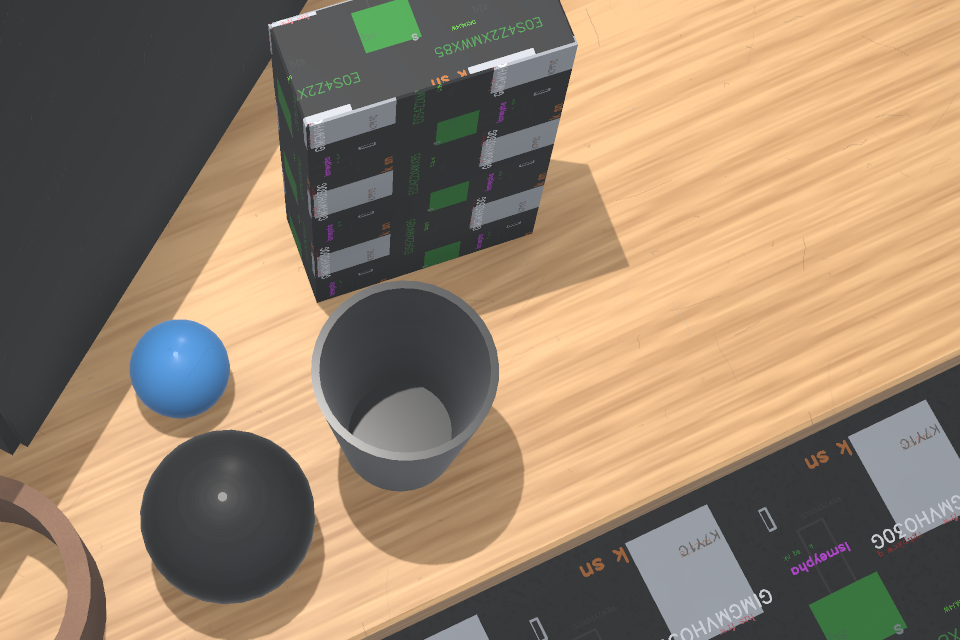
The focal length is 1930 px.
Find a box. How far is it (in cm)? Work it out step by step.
Pixel: (415, 130)
Edge pixels: (281, 156), (556, 130)
Apparent size = sqrt((556 - 281)^2 + (156 - 130)^2) = 276 px
Real size: about 10.4 cm
Depth = focal length * real size / apparent size = 1930 * 10.4 / 276 = 72.7 cm
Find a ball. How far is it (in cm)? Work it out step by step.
Pixel: (179, 368)
Edge pixels: (130, 368), (229, 368)
Apparent size = 229 - 130 = 99 px
Real size: about 3.9 cm
Depth = focal length * real size / apparent size = 1930 * 3.9 / 99 = 76.0 cm
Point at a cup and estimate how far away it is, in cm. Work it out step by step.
Pixel: (404, 380)
Edge pixels: (362, 290), (452, 459)
Apparent size = sqrt((452 - 362)^2 + (459 - 290)^2) = 191 px
Real size: about 7.1 cm
Depth = focal length * real size / apparent size = 1930 * 7.1 / 191 = 71.7 cm
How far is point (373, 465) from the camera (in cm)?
72.2
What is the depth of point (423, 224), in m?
0.76
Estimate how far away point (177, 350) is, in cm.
75.6
